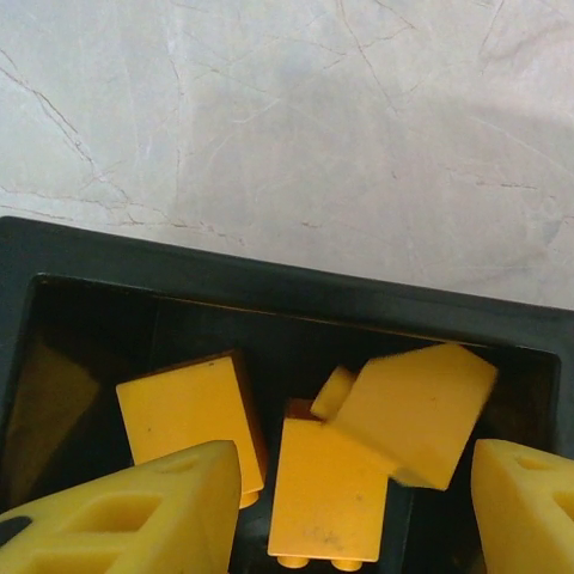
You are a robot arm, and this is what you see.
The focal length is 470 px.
distance from fingertips to the slanted yellow lego at [176, 409]:
0.060 m
